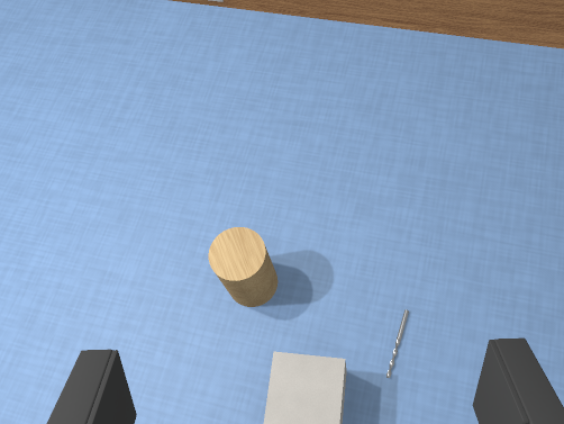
Operator: is the camera less than 20 cm away from the cylinder at pixel <244, 265>
A) No
B) Yes
Robot: A)
Operator: is the camera less than 80 cm away from the cube at pixel <306, 396>
A) No
B) Yes
Robot: B)
Operator: is the camera less than 26 cm away from the spot at <170, 50>
A) No
B) Yes
Robot: A)
Operator: is the camera less than 20 cm away from the spot at <84, 310>
A) No
B) Yes
Robot: A)
Operator: is the camera less than 22 cm away from the spot at <137, 92>
A) Yes
B) No
Robot: B)
Operator: is the camera less than 20 cm away from the spot at <229, 109>
A) No
B) Yes
Robot: A)
Operator: If I'm looking through this camera, how far away is the spot at <264, 74>?
A) 6.9 cm
B) 13.4 cm
C) 51.6 cm
D) 26.3 cm
Robot: C)
